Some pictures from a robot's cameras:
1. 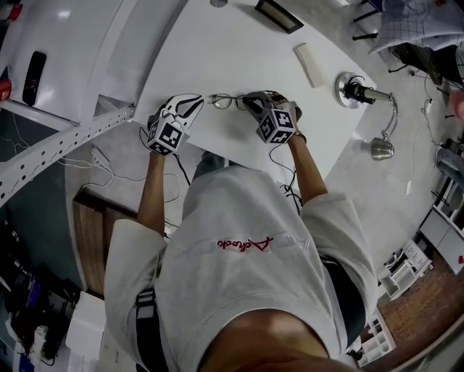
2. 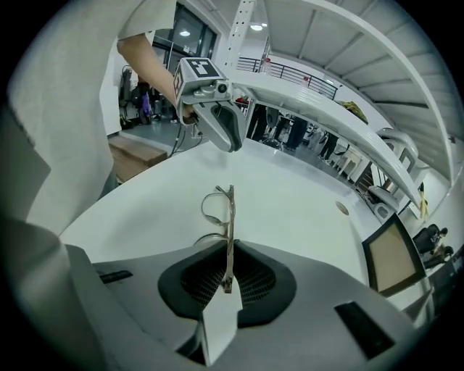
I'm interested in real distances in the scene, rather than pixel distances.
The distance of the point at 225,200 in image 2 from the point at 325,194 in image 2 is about 32 cm.
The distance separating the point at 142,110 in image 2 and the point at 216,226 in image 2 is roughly 388 cm.
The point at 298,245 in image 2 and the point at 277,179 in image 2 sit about 18 cm from each other.
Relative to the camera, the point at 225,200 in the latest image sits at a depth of 18 cm.
